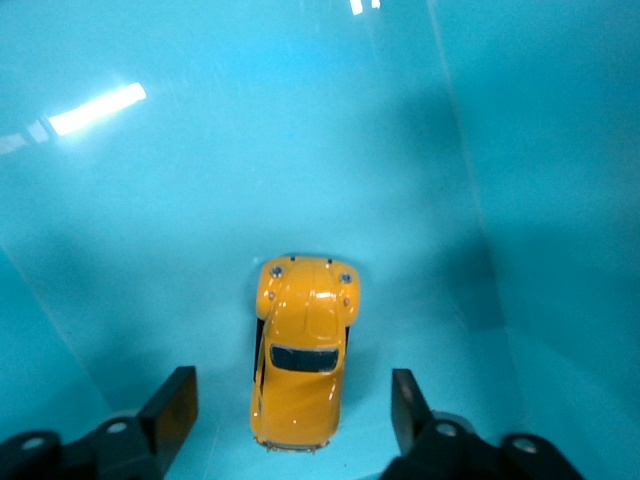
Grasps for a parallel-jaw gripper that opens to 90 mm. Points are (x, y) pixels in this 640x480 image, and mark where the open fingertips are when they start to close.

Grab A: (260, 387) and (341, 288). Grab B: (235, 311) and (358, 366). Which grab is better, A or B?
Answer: B

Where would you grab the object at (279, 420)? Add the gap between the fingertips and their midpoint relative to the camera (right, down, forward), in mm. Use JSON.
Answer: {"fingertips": [[236, 342], [359, 349]], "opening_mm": 62, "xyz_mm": [-12, 53, 196]}

